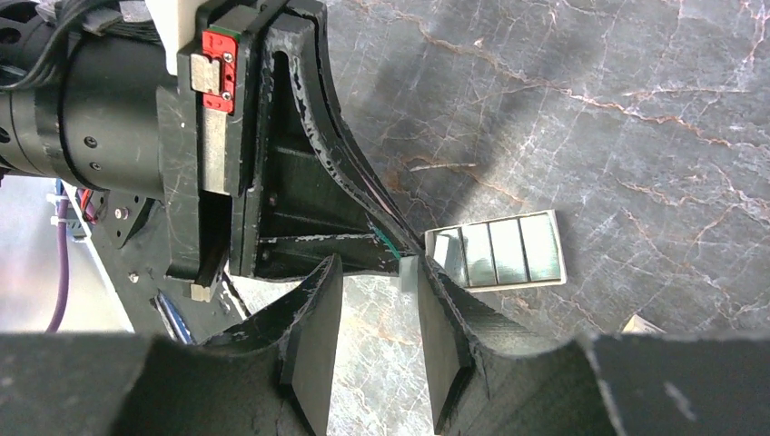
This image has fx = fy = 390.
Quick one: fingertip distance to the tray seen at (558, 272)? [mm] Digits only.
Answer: 74
